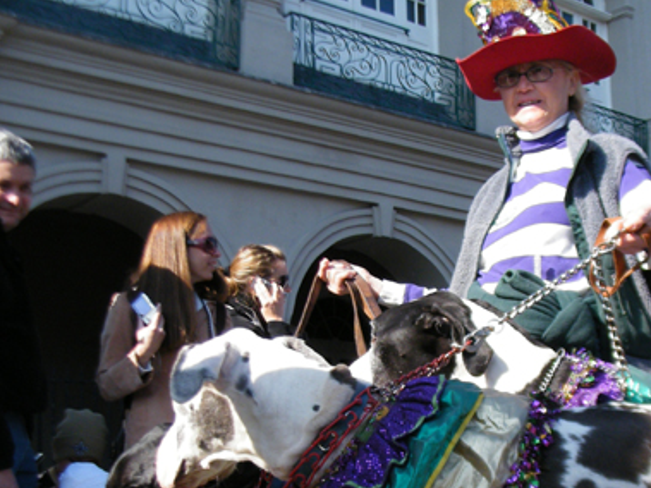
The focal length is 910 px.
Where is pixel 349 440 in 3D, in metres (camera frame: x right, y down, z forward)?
(0.06, 0.46, 2.10)

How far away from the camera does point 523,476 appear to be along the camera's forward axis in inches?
81.6

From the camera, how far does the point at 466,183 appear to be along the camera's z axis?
39.8 ft

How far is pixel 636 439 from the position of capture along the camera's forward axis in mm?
2193

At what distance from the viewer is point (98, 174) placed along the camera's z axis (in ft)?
31.9

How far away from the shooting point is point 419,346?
2820 mm

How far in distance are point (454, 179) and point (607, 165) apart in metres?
8.98

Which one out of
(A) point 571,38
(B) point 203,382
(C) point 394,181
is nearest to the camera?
(B) point 203,382

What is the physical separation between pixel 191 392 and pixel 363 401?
1.37 feet

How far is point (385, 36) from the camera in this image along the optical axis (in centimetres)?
1262

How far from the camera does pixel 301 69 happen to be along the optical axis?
36.9 feet

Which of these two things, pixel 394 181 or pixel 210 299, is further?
pixel 394 181

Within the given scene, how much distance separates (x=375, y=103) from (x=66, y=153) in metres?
3.86

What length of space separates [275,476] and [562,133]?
1.79m

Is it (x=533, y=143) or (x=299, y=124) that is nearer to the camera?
(x=533, y=143)

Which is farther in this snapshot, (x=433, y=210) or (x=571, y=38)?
(x=433, y=210)

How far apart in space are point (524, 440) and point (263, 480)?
2.18ft

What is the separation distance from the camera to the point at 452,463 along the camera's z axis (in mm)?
2046

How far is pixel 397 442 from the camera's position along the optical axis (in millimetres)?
2053

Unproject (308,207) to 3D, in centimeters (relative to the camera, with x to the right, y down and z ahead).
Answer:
(-18, -42, 1086)

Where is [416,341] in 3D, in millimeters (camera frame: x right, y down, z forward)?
(285, 303, 2823)

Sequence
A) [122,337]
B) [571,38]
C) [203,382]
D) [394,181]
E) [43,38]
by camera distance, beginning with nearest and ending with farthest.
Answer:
[203,382] < [571,38] < [122,337] < [43,38] < [394,181]

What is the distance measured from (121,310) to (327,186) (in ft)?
22.2
